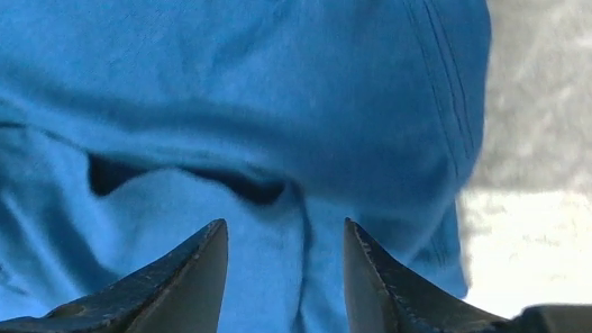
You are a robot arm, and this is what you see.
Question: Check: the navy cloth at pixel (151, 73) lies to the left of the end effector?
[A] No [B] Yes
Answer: B

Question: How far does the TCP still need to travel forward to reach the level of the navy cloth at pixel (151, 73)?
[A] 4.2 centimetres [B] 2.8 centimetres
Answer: A

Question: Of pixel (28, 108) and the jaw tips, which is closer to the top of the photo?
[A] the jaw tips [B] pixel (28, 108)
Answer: B

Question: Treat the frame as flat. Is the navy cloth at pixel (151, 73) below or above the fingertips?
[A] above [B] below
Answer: A

